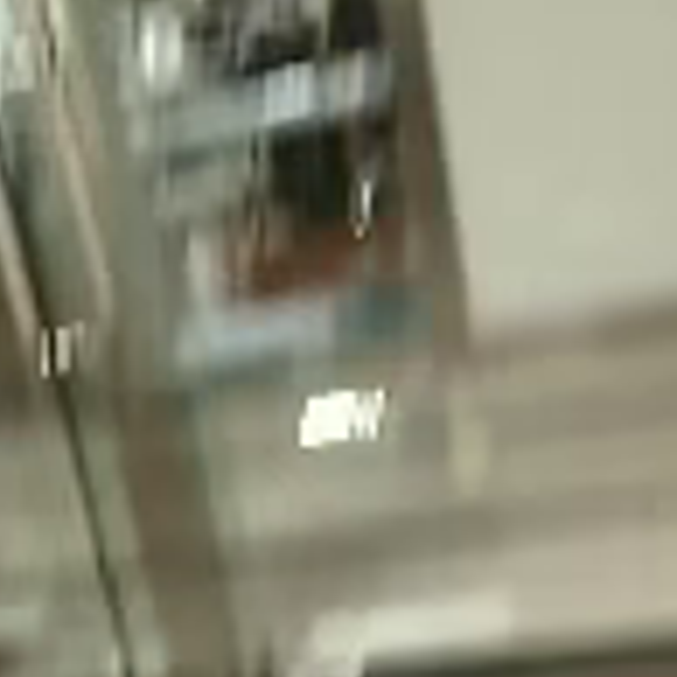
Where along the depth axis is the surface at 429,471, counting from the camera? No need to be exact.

Maybe 323 centimeters.

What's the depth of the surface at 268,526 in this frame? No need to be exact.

325 centimeters or so.

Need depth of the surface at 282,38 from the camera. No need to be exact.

About 304 centimeters from the camera.

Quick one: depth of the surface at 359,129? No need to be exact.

307 centimeters, roughly.

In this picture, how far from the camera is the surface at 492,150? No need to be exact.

307 centimeters.

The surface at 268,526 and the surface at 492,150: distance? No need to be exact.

Estimated: 84 centimeters.

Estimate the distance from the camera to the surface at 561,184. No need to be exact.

The depth is 308 centimeters.

